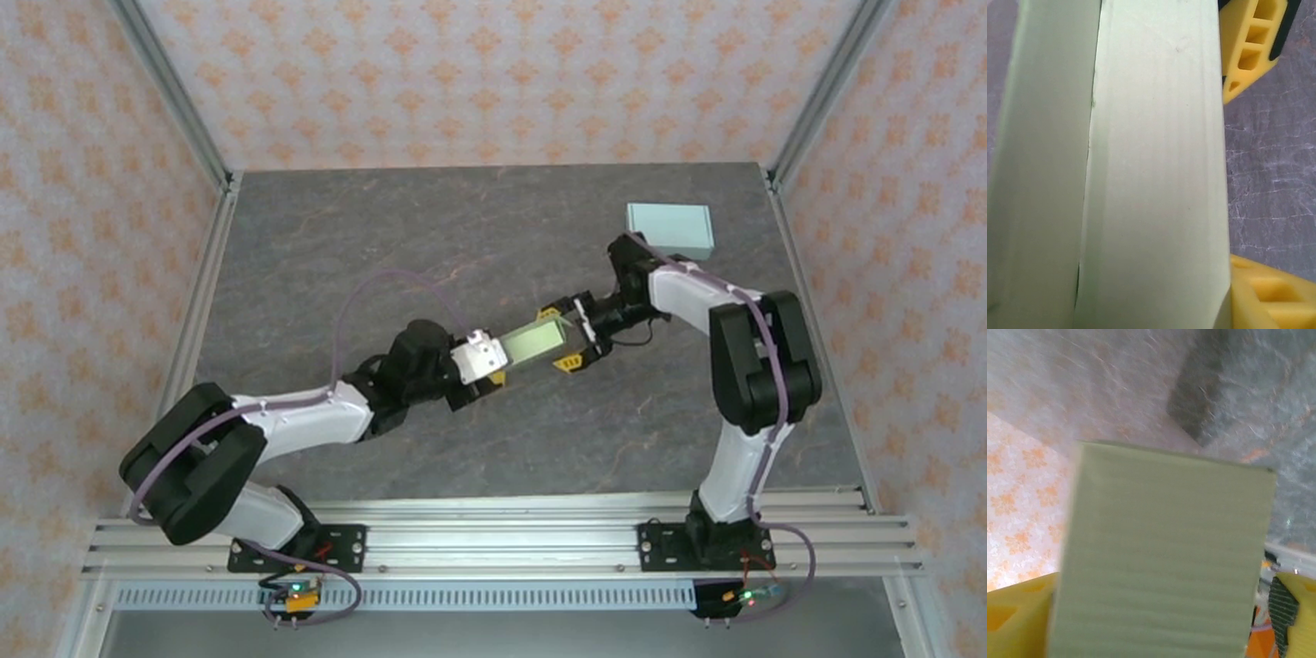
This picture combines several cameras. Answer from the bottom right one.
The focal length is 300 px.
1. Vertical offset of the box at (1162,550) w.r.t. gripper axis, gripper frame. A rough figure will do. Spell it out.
Twenty-eight millimetres up
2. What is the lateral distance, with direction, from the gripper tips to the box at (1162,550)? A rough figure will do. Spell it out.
Three millimetres to the left
